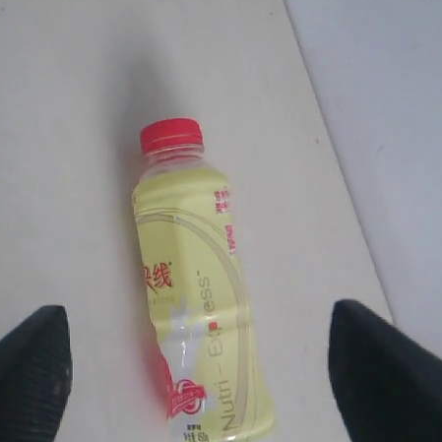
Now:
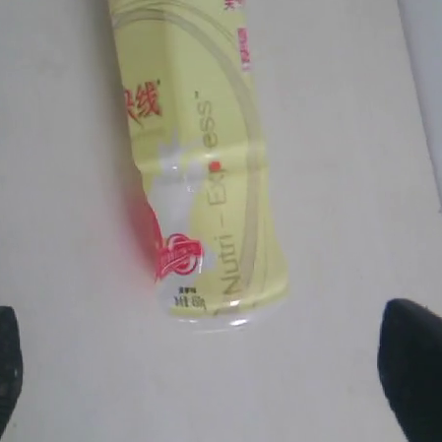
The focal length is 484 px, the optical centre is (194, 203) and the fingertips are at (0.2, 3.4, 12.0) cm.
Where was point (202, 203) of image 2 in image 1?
[204, 355]
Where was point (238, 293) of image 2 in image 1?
[234, 430]
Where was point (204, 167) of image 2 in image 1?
[205, 327]
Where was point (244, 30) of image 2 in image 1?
[230, 226]
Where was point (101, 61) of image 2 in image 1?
[125, 241]
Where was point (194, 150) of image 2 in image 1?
[197, 313]
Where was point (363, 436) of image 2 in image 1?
out of view
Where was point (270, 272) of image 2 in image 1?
[259, 411]
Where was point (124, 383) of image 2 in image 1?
out of view
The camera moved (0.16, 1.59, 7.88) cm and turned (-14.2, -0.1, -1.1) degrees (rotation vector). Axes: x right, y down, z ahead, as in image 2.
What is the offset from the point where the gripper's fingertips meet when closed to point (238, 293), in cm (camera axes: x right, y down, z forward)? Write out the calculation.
Match in image 1: (234, 430)
Lens distortion: small
Corrected for the turn = (234, 430) rotated by (14.2, 0.1, 1.1) degrees = (229, 297)
Parallax in x = 229 − 238 = -9 px, too small to triangulate
Depth by eye ≈ 21.1 cm
Right of the camera = (x − centre x) × depth ÷ focal length = (238 − 194) × 21.1 ÷ 484 = 1.9 cm
Down from the camera = (y − centre y) × depth ÷ focal length = (293 − 203) × 21.1 ÷ 484 = 3.9 cm
From the fingertips = (right, down, depth) − fingertips = (1.9, 3.9, 21.1) − (0.2, 3.4, 12.0) = (1.7, 0.5, 9.1) cm
Is that point where the fingertips would close? no
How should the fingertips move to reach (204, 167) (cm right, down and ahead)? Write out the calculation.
Match in image 1: (205, 327)
Lens distortion: small
Corrected for the turn = (205, 327) rotated by (14.2, 0.1, 1.1) degrees = (204, 205)
Parallax in y = 205 − 167 = 38 px
Pixels from centre = 205 − 203 = 2 px
Depth = (focal length × move down − pixels from centre × move ahead) ÷ parallax = (484 × 1.59 − 2 × 7.88) ÷ 38 = (769.56 − 15.76) ÷ 38 = 753.8 ÷ 38 = 19.8 cm
Right of the camera = (x − centre x) × depth ÷ focal length = (204 − 194) × 19.8 ÷ 484 = 0.4 cm
Down from the camera = (y − centre y) × depth ÷ focal length = (167 − 203) × 19.8 ÷ 484 = -1.5 cm
From the fingertips = (right, down, depth) − fingertips = (0.4, -1.5, 19.8) − (0.2, 3.4, 12.0) = (0.2, -4.9, 7.8) cm
Is that point where the fingertips would close? no
